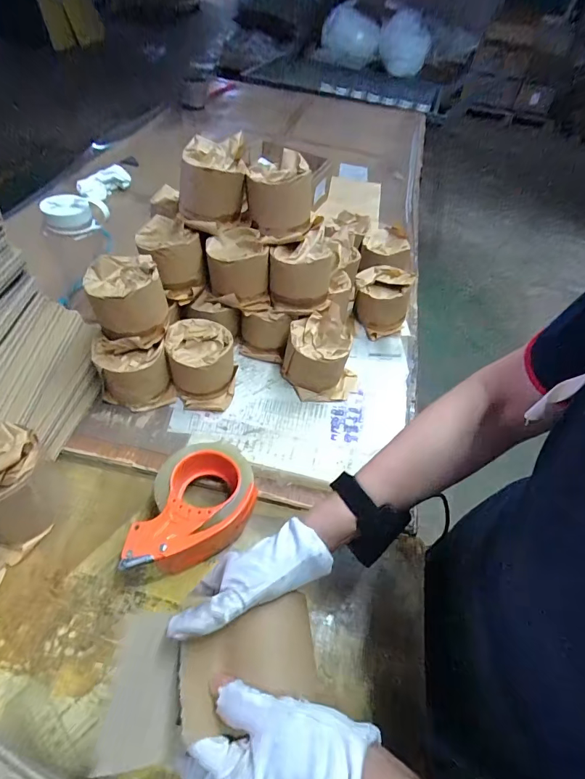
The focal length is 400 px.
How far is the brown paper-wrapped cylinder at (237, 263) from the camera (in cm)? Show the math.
Opposite edges: (240, 226), (240, 310)
Actual span ≈ 12.8 cm
Apparent span = 310 - 226 = 84 px
Distance = focal length × actual span / apparent span = 400 × 12.8 / 84 = 61.0 cm
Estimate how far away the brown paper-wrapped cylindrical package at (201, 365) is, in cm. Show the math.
Opposite edges: (201, 318), (201, 410)
Actual span ≈ 13.4 cm
Apparent span = 410 - 318 = 92 px
Distance = focal length × actual span / apparent span = 400 × 13.4 / 92 = 58.3 cm
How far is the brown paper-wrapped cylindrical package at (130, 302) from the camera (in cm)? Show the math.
Opposite edges: (84, 293), (165, 294)
Actual span ≈ 10.9 cm
Apparent span = √((165 - 84)² + (294 - 293)²) = 81 px
Distance = focal length × actual span / apparent span = 400 × 10.9 / 81 = 53.8 cm
